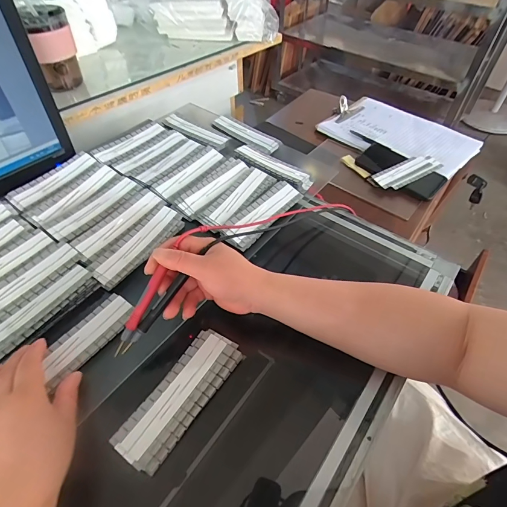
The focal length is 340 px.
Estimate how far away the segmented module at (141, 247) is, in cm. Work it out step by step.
Edge pixels: (96, 280), (176, 212)
Physical span ≈ 13.1 cm
Span in the image = √((176 − 96)² + (280 − 212)²) = 105 px
Distance from the camera = focal length × physical span ÷ span in the image = 340 × 13.1 ÷ 105 = 42.4 cm
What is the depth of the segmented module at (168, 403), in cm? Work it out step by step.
Edge pixels: (225, 337), (128, 463)
Physical span ≈ 15.1 cm
Span in the image = √((225 − 128)² + (463 − 337)²) = 159 px
Distance from the camera = focal length × physical span ÷ span in the image = 340 × 15.1 ÷ 159 = 32.3 cm
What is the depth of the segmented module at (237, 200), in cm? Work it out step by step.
Edge pixels: (208, 224), (266, 173)
Physical span ≈ 11.0 cm
Span in the image = √((266 − 208)² + (224 − 173)²) = 77 px
Distance from the camera = focal length × physical span ÷ span in the image = 340 × 11.0 ÷ 77 = 48.6 cm
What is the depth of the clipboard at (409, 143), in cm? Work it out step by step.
Edge pixels: (330, 117), (462, 167)
Physical span ≈ 32.0 cm
Span in the image = √((462 − 330)² + (167 − 117)²) = 141 px
Distance from the camera = focal length × physical span ÷ span in the image = 340 × 32.0 ÷ 141 = 77.2 cm
